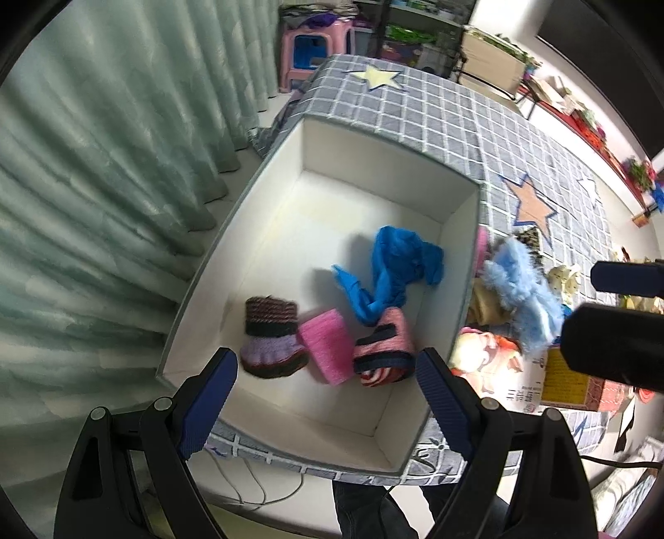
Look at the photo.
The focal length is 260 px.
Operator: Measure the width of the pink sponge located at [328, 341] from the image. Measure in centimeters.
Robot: 4.1
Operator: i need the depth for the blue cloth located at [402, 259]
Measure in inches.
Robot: 10.1
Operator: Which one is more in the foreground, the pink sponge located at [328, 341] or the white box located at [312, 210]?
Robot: pink sponge
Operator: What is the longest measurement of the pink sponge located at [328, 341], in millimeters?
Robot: 68
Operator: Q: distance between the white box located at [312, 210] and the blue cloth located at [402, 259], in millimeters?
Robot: 120
